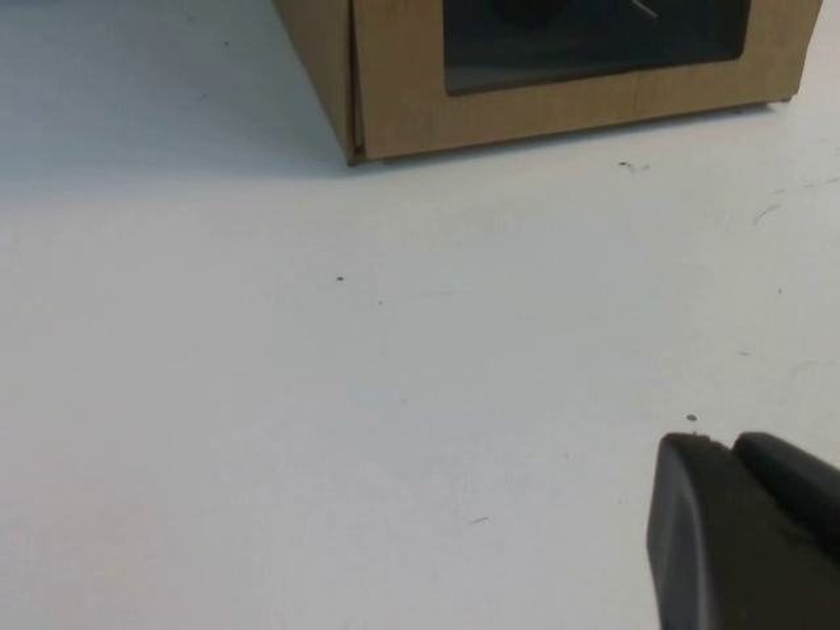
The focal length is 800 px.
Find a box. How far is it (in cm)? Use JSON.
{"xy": [412, 75], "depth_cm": 41.3}
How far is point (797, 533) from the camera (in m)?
0.090
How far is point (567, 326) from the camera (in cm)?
33.5
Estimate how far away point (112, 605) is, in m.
0.242
